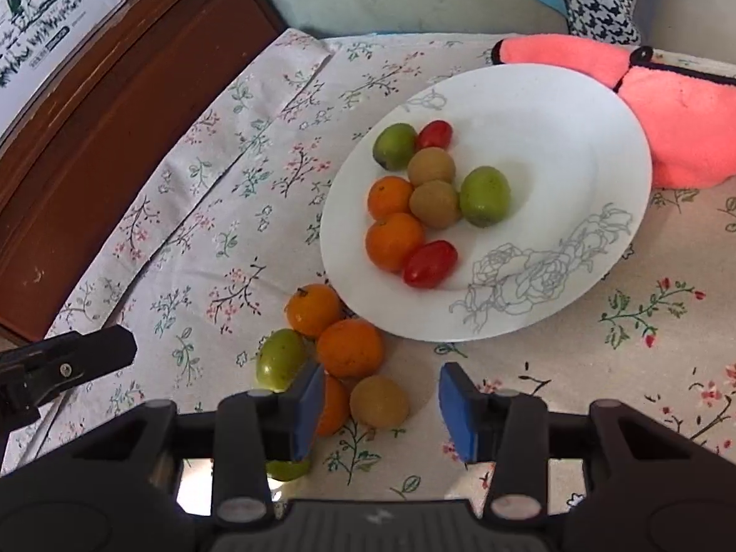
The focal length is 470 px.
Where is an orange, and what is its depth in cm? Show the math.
Pixel: (396, 236)
Edges: (374, 263), (412, 216)
Apparent size = sqrt((412 - 374)^2 + (263 - 216)^2) = 60 px
Real size: about 3.4 cm
Distance = focal length * real size / apparent size = 470 * 3.4 / 60 = 26.6 cm
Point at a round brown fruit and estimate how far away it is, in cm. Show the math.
Pixel: (434, 205)
Edges: (423, 183), (448, 227)
Apparent size = sqrt((448 - 423)^2 + (227 - 183)^2) = 51 px
Real size: about 2.8 cm
Distance = focal length * real size / apparent size = 470 * 2.8 / 51 = 25.8 cm
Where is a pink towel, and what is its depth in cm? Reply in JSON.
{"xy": [713, 129], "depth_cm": 19.0}
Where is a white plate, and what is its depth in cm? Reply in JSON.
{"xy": [570, 148], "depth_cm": 25.3}
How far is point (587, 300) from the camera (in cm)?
21.4
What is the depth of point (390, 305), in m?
0.249
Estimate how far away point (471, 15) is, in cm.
37.1
